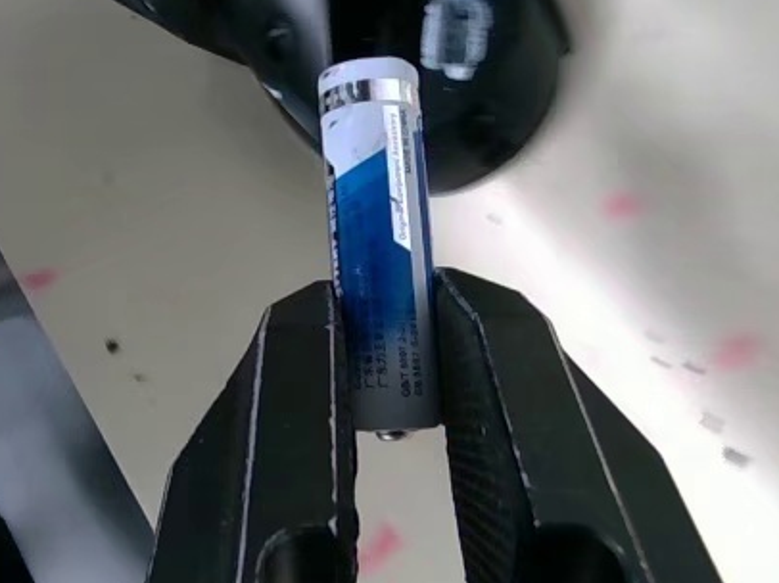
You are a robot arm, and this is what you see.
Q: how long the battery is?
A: About 0.047 m.
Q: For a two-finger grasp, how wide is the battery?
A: About 0.012 m.
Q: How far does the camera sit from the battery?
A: About 0.091 m.
